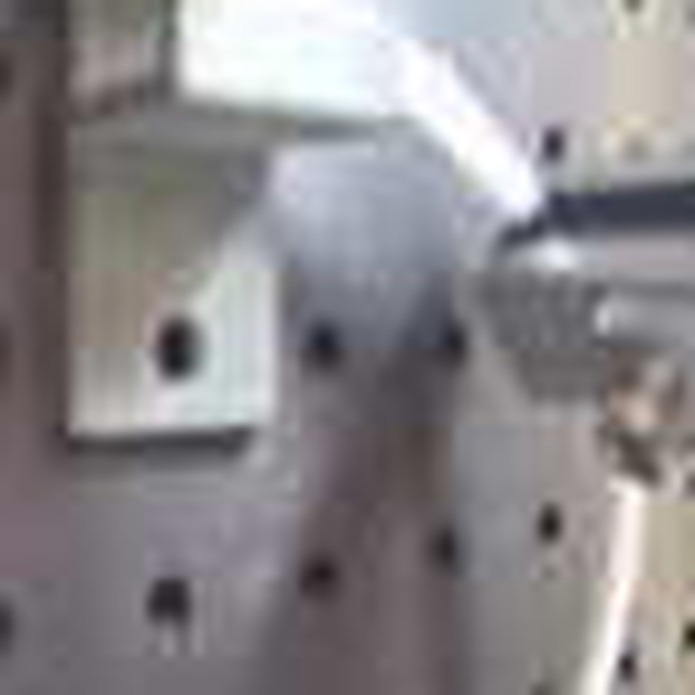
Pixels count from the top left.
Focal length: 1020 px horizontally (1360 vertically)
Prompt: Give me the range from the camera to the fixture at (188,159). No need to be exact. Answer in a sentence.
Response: The camera's distance to the fixture at (188,159) comes out to 12 centimeters.

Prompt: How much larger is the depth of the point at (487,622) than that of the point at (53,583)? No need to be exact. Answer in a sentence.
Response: Relative to the point at (53,583), the point at (487,622) is further back by 5 centimeters.

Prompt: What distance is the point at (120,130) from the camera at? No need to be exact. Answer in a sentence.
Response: The camera's distance to the point at (120,130) comes out to 11 centimeters.

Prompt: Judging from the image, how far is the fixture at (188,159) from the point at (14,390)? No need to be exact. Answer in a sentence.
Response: The 3D distance between the fixture at (188,159) and the point at (14,390) comes to 3 centimeters.

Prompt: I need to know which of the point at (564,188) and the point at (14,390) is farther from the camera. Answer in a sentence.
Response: Of the point at (564,188) and the point at (14,390), the one sitting further away is the point at (564,188).

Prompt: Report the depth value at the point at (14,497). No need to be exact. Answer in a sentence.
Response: Relative to the camera, the point at (14,497) sits at a depth of 11 centimeters.

